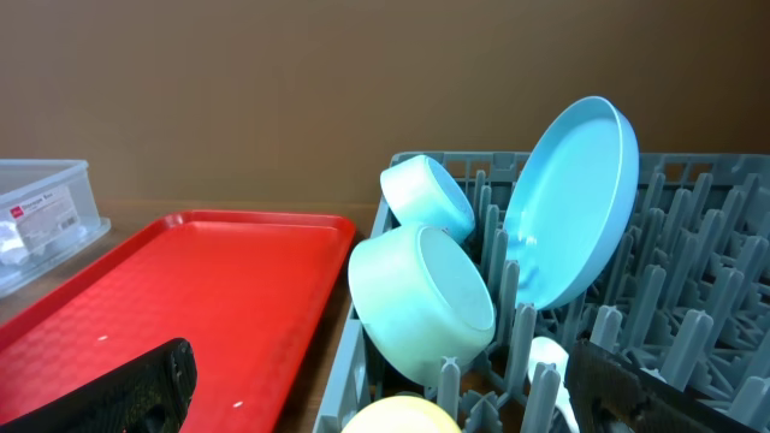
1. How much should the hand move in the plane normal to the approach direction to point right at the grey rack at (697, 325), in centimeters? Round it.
right: 20 centimeters and down: 9 centimeters
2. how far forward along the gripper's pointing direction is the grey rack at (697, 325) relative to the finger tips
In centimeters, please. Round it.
12 centimeters
